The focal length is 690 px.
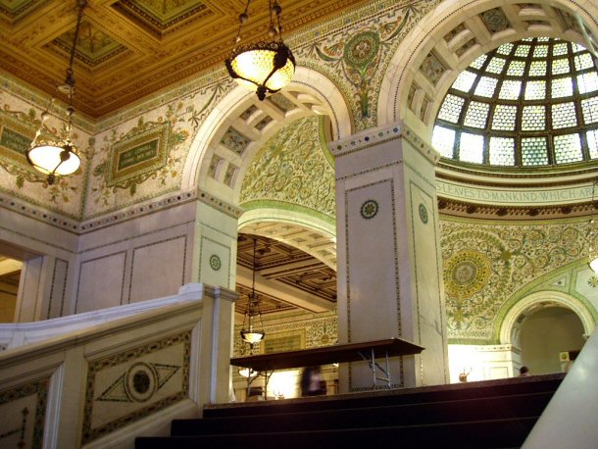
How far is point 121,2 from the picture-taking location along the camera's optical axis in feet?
30.2

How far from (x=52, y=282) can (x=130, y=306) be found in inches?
163

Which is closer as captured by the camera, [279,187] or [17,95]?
[17,95]

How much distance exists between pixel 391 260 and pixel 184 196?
3.57m

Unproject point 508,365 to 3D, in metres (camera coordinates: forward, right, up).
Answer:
(14.65, 4.46, -3.00)

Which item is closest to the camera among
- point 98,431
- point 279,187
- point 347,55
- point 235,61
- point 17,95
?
point 98,431

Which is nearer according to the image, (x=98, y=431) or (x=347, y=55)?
(x=98, y=431)

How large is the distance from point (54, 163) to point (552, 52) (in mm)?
11643

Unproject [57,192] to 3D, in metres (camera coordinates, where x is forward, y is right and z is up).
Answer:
(10.63, -3.74, 0.49)

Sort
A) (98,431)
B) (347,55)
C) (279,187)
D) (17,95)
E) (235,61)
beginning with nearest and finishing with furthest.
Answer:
(98,431) < (235,61) < (347,55) < (17,95) < (279,187)

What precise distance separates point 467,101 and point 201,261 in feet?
29.1

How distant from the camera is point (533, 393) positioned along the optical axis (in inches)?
160

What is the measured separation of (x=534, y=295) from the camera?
48.6 ft

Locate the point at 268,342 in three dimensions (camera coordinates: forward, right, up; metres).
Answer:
(21.03, -0.95, -3.62)

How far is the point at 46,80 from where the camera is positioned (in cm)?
1059

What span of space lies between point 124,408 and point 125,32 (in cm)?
642

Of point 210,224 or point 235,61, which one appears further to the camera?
point 210,224

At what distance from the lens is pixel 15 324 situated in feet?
26.0

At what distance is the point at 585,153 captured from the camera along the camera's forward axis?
15320mm

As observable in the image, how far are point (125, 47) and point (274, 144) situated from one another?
3417mm

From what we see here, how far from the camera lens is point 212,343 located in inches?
215

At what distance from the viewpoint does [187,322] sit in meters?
5.29

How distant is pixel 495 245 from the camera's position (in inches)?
596
